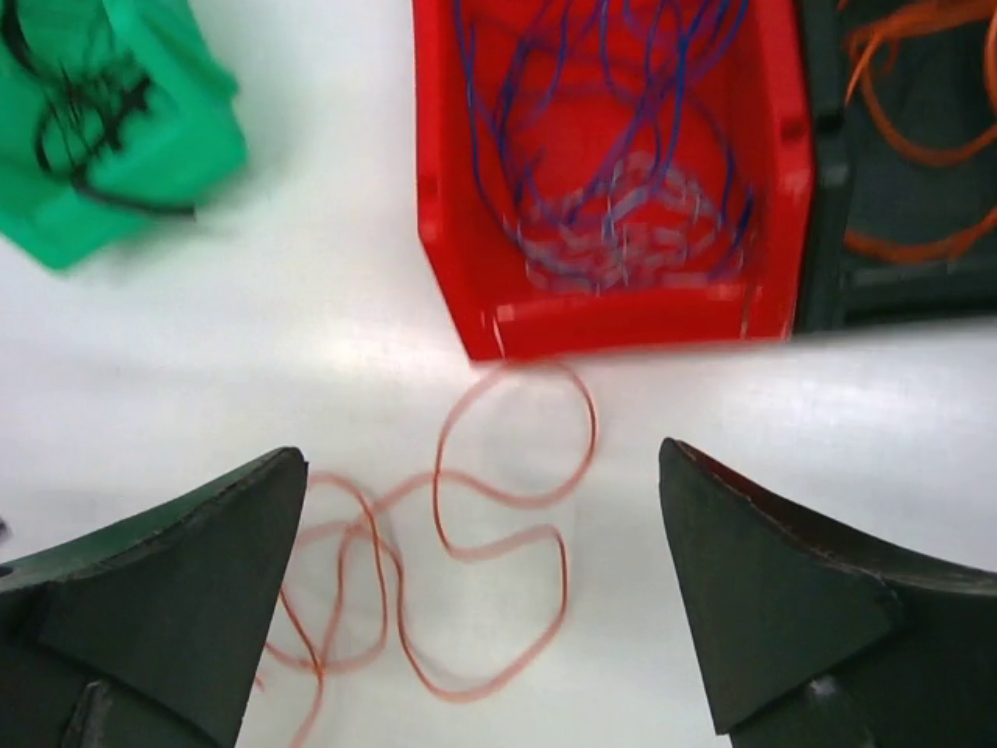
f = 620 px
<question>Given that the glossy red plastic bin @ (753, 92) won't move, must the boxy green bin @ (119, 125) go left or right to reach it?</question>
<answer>Right.</answer>
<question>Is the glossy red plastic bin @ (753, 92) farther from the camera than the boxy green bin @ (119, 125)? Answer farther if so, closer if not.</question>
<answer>Closer.</answer>
